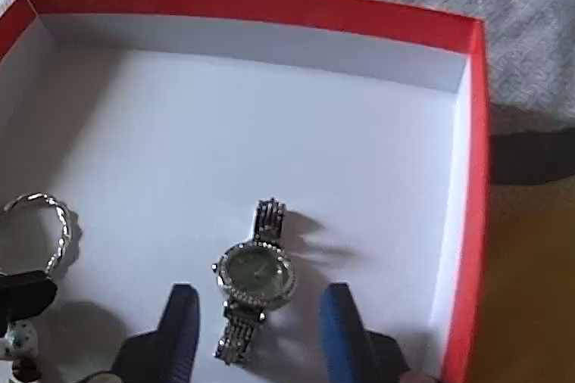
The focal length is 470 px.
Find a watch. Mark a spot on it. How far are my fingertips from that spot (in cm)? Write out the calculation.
Where the fingertips would meet: at (263, 303), depth ≈ 12.9 cm
Watch: at (256, 275), depth ≈ 13.6 cm
Forward = object depth - fingertip depth = 13.6 - 12.9 = 0.7 cm
Right of the fingertips ≈ -0.2 cm
Down from the fingertips ≈ -0.7 cm
Total distance = √(forward² + right² + down²) = √(0.7² + (-0.2)² + (-0.7)²) = 1.0 cm
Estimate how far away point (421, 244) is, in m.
0.145
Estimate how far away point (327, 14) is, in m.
0.163
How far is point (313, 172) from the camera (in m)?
0.164
